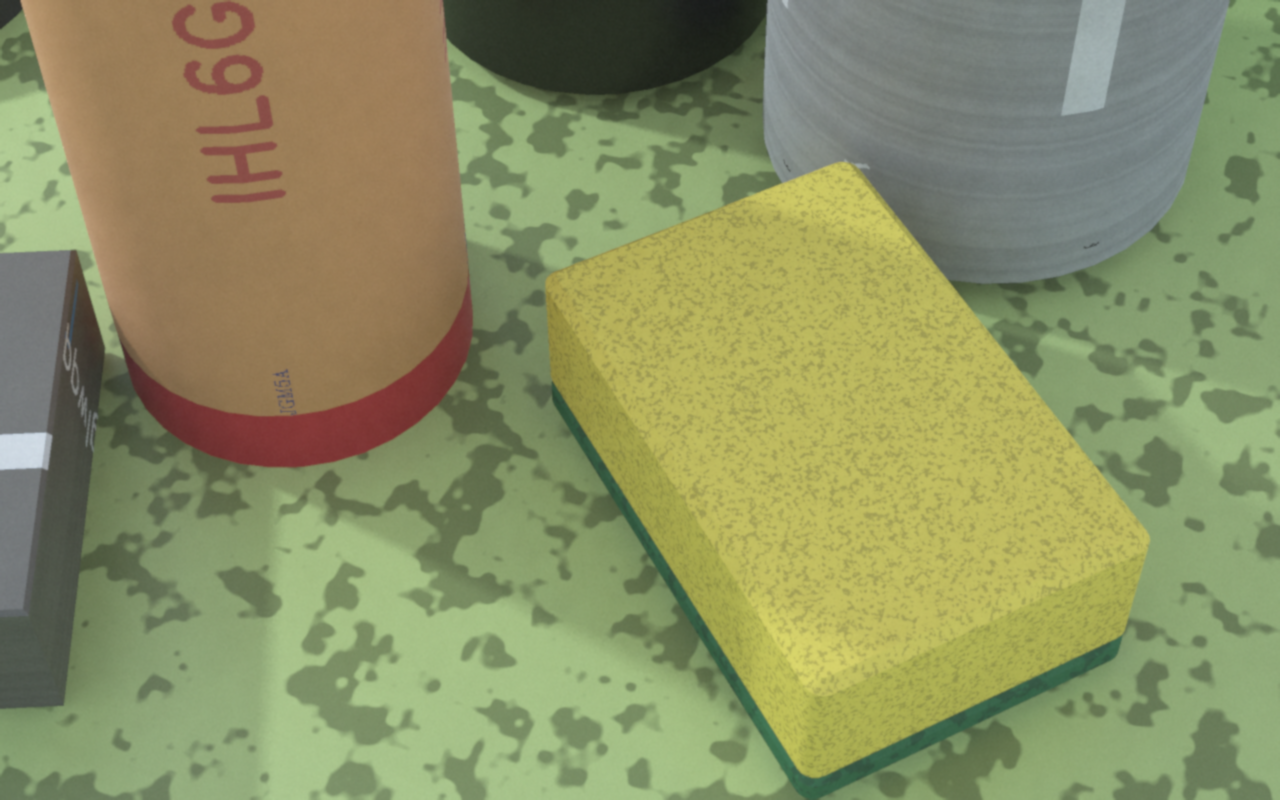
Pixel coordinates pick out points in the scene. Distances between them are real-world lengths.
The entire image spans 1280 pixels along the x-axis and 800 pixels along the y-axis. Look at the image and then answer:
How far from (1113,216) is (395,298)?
0.132 metres

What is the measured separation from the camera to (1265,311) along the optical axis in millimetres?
433

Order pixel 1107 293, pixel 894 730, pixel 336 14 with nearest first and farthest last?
pixel 336 14 < pixel 894 730 < pixel 1107 293

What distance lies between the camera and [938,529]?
36.1 centimetres

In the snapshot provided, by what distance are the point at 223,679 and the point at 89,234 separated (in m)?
0.078

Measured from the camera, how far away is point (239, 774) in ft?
1.228

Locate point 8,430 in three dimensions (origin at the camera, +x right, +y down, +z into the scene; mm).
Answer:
(-103, 5, 382)

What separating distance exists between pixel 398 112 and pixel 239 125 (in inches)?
1.08

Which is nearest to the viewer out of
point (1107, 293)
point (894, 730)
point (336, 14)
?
point (336, 14)

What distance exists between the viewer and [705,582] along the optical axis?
37.3 centimetres

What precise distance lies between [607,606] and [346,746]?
5.0 cm

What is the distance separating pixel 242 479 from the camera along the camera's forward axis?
1.348 ft

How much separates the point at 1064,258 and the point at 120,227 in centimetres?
16.9

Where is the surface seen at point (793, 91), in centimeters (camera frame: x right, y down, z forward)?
(2.8, -5.6, 42.4)

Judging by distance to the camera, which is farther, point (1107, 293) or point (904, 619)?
point (1107, 293)

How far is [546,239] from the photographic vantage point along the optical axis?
44.5 cm

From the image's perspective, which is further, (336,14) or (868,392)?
(868,392)

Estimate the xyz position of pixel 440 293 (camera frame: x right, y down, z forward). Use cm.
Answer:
(-3.4, -1.8, 40.2)

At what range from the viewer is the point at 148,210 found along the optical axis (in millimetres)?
364

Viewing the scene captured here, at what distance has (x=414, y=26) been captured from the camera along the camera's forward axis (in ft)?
1.166

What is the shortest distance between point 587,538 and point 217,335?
0.236 ft

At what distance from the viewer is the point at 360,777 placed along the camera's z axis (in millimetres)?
374

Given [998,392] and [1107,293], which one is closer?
[998,392]
